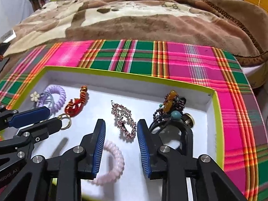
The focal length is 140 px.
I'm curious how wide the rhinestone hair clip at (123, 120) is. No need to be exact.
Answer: 2 cm.
